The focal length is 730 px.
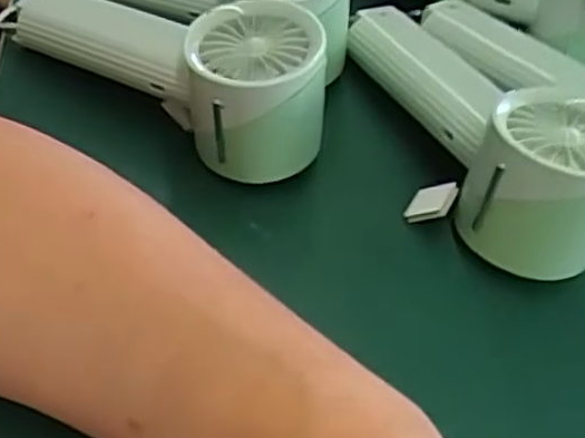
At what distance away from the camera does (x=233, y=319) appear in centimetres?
21.3

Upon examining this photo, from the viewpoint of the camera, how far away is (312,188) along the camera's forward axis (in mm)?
354

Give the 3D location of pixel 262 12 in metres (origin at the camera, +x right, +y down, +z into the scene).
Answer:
(-0.014, -0.096, 0.337)

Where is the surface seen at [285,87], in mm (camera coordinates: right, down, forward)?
(-3, -54, 301)

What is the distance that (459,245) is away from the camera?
347 millimetres

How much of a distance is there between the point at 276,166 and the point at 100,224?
12.6 centimetres

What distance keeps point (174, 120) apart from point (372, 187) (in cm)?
10.4

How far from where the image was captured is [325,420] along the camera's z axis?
0.643 feet

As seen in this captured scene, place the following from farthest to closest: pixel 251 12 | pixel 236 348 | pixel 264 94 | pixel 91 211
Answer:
pixel 251 12
pixel 264 94
pixel 91 211
pixel 236 348

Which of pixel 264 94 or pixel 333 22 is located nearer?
pixel 264 94

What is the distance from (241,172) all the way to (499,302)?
5.10 inches

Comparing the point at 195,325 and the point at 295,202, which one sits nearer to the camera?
the point at 195,325

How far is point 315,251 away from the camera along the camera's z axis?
348mm

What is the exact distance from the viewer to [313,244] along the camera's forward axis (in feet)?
1.14

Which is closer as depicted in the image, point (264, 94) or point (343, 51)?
point (264, 94)

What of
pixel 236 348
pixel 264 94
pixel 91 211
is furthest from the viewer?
pixel 264 94

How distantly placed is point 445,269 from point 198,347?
0.17 metres

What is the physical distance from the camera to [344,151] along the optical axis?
1.190 feet

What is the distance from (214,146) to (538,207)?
140 millimetres

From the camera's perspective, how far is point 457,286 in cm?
34.5

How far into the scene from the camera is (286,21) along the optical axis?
1.058ft

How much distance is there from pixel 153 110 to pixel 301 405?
0.688 feet

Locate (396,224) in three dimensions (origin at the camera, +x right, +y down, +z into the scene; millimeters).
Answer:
(49, 3, 357)
